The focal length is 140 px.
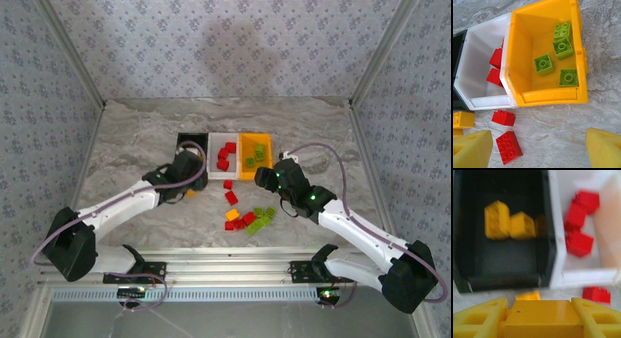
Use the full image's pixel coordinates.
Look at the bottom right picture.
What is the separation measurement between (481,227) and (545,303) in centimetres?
18.9

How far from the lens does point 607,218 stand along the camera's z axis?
0.769 ft

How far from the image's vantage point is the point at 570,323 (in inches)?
2.53

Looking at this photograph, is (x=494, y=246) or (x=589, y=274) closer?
(x=589, y=274)

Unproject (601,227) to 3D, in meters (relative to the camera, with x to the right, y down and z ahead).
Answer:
(0.118, -0.049, 0.251)

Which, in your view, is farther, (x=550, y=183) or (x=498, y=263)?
(x=498, y=263)

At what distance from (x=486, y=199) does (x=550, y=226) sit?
144 mm

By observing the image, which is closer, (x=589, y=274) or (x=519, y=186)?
(x=589, y=274)

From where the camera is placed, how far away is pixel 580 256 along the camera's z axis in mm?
240

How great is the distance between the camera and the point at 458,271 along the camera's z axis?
0.15 meters

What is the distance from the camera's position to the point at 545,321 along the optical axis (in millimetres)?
65

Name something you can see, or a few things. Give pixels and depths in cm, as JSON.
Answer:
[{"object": "yellow-orange lego", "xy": [543, 319], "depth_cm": 6.7}, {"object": "black bin", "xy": [504, 282], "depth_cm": 18.0}]

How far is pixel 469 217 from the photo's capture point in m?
0.20

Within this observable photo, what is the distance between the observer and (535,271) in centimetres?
22.8

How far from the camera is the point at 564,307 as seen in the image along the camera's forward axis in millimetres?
81

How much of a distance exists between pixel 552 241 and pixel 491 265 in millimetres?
111

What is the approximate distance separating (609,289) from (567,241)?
12.2cm

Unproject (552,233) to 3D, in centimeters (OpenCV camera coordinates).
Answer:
(1.9, -2.4, 16.6)
